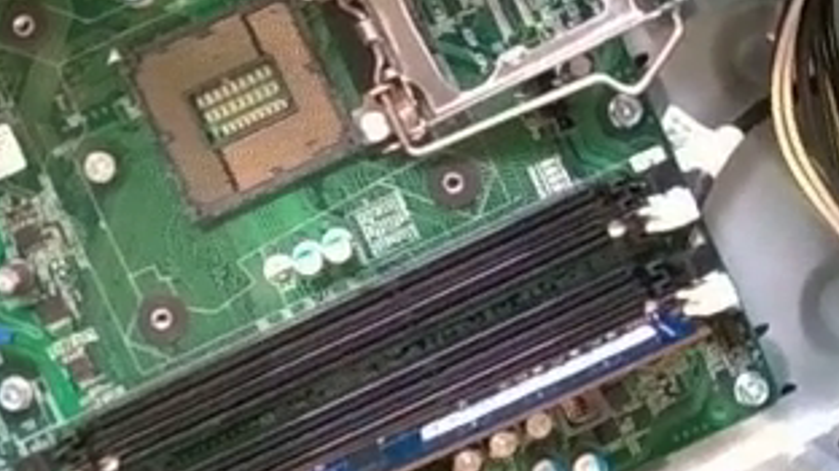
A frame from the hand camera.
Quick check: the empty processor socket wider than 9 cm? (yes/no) no
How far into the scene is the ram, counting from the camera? roughly 22.5 cm
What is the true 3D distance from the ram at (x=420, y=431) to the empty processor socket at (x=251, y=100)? roughly 8.4 cm
